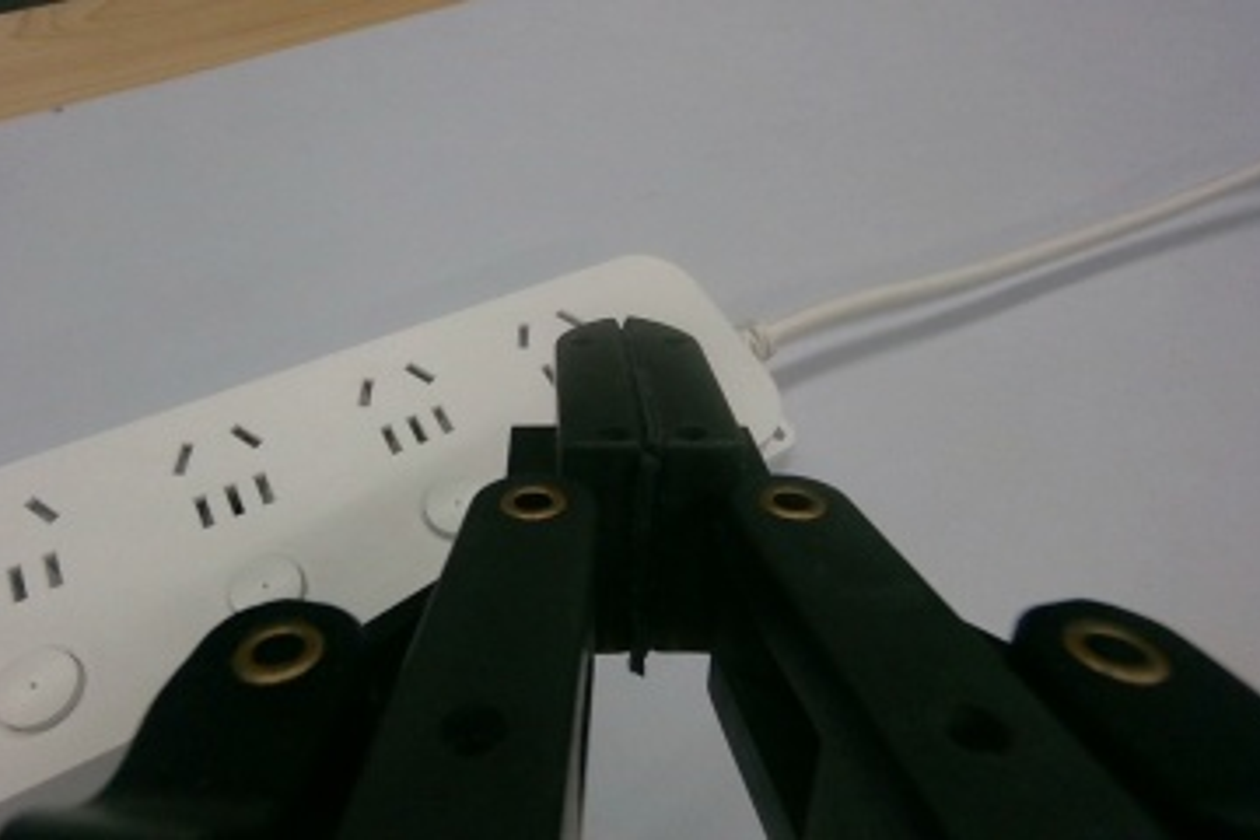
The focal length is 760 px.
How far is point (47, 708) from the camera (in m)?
0.135
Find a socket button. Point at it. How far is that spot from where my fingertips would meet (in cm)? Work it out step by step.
Where the fingertips would meet: at (600, 387), depth ≈ 10.8 cm
Socket button: at (40, 684), depth ≈ 13.7 cm
Forward = object depth - fingertip depth = 13.7 - 10.8 = 2.9 cm
Right of the fingertips ≈ -10.1 cm
Down from the fingertips ≈ 5.3 cm
Straight-line distance = √(forward² + right² + down²) = √(2.9² + (-10.1)² + 5.3²) = 11.8 cm
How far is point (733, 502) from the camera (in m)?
0.079
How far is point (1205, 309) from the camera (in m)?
0.278
